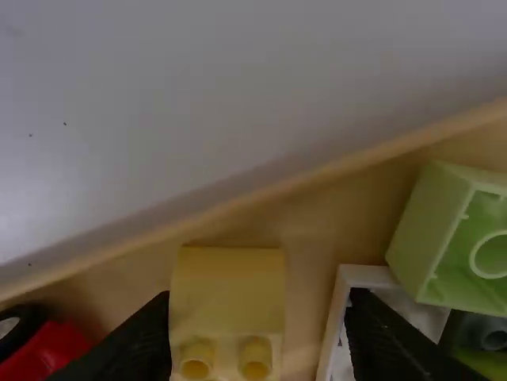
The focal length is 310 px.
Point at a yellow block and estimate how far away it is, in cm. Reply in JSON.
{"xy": [228, 298], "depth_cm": 7.3}
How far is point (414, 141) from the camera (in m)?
0.078
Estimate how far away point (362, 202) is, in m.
0.093
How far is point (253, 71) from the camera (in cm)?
8.1
